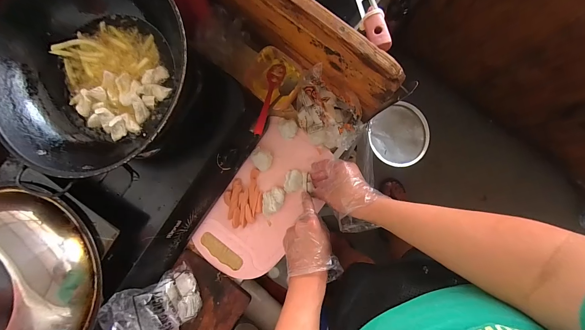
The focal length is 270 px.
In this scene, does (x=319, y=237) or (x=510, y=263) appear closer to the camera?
(x=510, y=263)

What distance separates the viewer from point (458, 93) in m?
1.103

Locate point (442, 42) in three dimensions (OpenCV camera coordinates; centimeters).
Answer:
(53.5, -43.9, 96.6)

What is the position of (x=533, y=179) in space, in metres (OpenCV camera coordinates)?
(0.984, 0.058, 1.103)

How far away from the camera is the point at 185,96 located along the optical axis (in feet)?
1.575

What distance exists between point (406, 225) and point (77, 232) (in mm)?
509

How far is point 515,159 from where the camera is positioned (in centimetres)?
111.4

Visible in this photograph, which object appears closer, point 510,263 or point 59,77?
point 510,263

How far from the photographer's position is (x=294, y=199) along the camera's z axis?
22.21 inches

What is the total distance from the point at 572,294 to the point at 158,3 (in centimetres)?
58.3

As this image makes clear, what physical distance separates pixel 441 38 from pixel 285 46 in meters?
0.762

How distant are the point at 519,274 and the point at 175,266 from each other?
562 mm

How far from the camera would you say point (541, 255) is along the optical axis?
26.0cm

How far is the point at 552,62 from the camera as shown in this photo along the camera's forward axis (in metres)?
0.776

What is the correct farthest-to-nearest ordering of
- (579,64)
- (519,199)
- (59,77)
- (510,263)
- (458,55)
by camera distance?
(519,199), (458,55), (579,64), (59,77), (510,263)

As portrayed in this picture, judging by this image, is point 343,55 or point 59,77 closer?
point 343,55

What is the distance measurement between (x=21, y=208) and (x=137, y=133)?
218 millimetres

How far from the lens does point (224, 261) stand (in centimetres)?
57.5

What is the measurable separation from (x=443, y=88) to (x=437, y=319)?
1080mm

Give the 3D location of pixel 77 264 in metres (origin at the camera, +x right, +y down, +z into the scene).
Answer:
(-0.349, 0.162, 0.439)

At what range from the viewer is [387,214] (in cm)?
39.3

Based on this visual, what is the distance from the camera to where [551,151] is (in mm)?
1010

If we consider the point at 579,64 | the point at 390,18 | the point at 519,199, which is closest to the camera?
the point at 390,18
